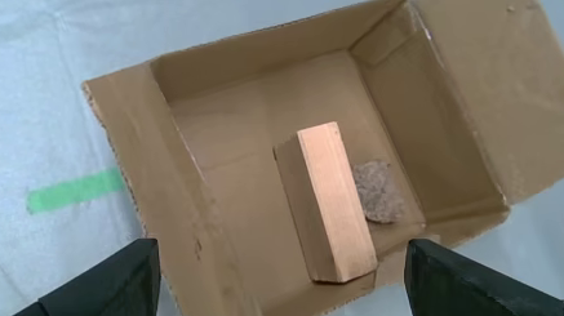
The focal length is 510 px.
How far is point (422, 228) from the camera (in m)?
0.48
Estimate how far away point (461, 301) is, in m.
0.08
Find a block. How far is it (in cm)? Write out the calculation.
Pixel: (314, 165)
Endpoints: (303, 129), (347, 280)
Span in the image = sqrt((347 - 303)**2 + (280 - 129)**2) = 157 px
Physical span ~ 12.1 cm
Depth = focal length * physical span / span in the image = 510 * 12.1 / 157 = 39.3 cm
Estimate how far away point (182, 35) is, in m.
0.46
